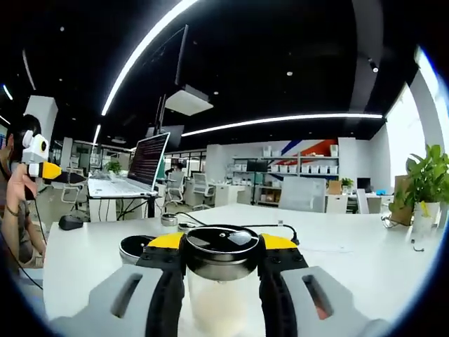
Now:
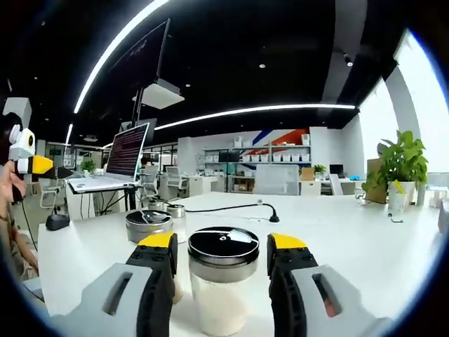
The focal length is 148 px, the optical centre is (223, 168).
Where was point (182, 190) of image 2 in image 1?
[208, 197]
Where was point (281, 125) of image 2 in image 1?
[310, 135]
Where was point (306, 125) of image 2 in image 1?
[334, 135]
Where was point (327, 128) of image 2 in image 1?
[356, 138]
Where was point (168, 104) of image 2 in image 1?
[196, 111]
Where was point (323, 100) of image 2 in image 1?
[350, 109]
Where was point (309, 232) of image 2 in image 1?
[326, 260]
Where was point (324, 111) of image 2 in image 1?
[352, 121]
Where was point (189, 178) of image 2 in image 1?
[215, 186]
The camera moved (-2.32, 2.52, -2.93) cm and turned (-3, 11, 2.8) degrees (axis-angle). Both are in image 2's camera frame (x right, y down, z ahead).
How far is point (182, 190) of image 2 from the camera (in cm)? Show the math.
Same point in image 1: (208, 197)
Lens distortion: small
With the camera's turn undone = (208, 197) rotated by (3, -11, -2.8) degrees = (180, 191)
Shift in x = 180 - 182 = -2 px, too small to triangulate
Depth by eye ~ 380.9 cm
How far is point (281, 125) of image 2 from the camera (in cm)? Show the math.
Same point in image 1: (310, 135)
Lens distortion: too large to triangulate
Depth by eye ~ 488.7 cm
